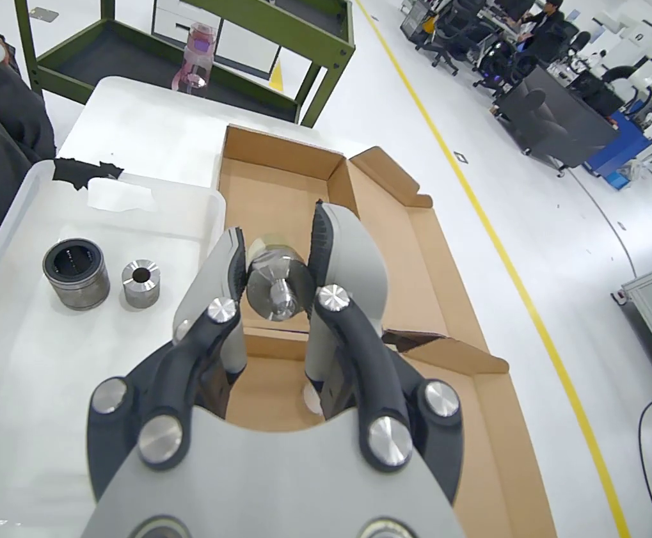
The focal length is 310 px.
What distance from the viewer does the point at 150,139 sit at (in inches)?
17.90

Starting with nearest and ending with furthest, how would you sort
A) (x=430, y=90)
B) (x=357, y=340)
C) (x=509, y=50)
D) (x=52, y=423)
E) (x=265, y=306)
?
(x=357, y=340), (x=265, y=306), (x=52, y=423), (x=430, y=90), (x=509, y=50)

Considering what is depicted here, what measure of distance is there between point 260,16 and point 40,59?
1.844 ft

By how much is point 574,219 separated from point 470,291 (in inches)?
83.15

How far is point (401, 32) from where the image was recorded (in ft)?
12.31

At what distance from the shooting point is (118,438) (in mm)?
64

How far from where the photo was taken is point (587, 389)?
167.9 cm

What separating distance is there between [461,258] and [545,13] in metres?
3.90

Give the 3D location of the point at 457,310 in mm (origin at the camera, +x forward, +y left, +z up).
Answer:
(577, -229, -72)

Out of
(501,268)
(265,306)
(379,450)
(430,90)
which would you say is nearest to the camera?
(379,450)

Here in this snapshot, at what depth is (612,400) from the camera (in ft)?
5.76

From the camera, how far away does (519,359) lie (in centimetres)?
152.2

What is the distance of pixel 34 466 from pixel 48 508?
0.04m

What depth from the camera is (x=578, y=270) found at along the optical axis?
2.37m

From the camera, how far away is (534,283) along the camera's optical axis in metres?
1.94

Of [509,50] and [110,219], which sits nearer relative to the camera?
[110,219]

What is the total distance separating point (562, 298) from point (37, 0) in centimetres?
355.6

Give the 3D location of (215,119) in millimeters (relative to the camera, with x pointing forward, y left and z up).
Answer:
(535, 213, 284)

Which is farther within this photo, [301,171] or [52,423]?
[301,171]

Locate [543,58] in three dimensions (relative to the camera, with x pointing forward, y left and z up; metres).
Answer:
(3.227, -2.441, 2.316)

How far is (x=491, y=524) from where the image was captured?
0.40 meters

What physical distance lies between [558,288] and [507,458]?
199.5 centimetres

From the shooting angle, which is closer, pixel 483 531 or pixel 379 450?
pixel 379 450
